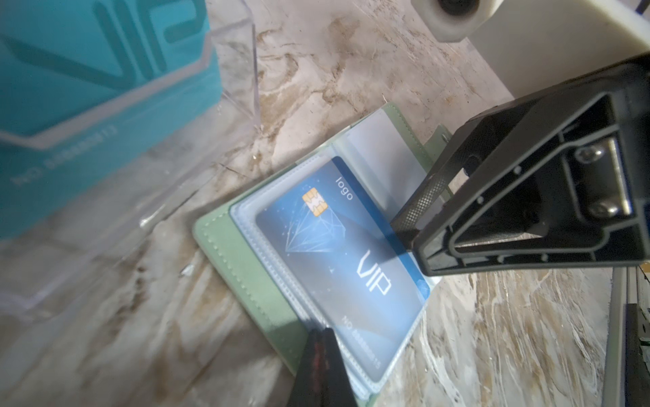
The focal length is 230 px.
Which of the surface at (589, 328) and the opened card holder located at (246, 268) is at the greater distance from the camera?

surface at (589, 328)

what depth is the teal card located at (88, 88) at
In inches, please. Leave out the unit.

2.5

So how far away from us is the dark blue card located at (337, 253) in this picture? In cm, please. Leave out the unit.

10.6

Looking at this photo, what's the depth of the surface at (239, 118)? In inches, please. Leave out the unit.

4.7

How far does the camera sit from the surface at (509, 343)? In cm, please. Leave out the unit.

17.0

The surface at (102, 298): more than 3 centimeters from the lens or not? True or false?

True

